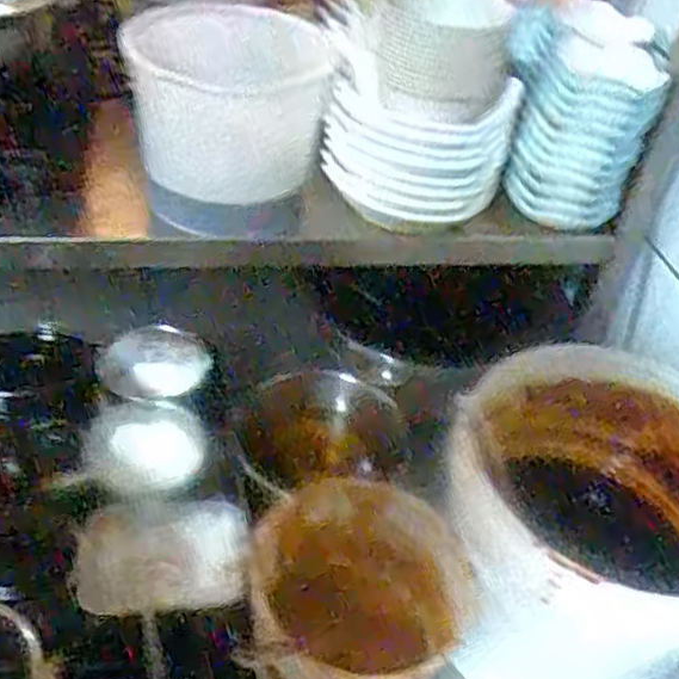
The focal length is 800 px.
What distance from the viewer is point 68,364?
87.0 cm

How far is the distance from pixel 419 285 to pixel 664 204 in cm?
23.6

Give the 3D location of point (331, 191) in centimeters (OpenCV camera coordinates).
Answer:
(-0.8, -13.5, 73.0)

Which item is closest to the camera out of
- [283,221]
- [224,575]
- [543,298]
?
[224,575]

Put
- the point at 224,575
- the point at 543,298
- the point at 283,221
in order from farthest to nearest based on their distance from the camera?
1. the point at 543,298
2. the point at 283,221
3. the point at 224,575

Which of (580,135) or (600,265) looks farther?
(600,265)

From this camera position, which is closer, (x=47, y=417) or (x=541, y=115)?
(x=541, y=115)

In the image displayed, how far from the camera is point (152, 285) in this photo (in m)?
0.80

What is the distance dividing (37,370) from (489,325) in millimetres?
493

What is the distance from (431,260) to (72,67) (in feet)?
1.36

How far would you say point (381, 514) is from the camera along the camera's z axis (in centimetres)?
66.5

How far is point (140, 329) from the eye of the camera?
84.1 cm

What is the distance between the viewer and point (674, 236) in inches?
30.21

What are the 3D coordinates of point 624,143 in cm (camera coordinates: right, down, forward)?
(24.2, -16.7, 69.4)

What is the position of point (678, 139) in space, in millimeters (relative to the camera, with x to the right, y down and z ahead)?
(296, -175, 715)

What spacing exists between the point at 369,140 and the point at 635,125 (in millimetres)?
222

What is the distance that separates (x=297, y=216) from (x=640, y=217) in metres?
0.32

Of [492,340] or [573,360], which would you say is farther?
[492,340]

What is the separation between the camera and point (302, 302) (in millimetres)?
802

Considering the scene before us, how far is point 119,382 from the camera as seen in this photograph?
0.89 m

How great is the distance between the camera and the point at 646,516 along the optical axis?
2.379ft

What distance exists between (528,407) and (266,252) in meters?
0.28

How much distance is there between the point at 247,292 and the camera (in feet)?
2.60
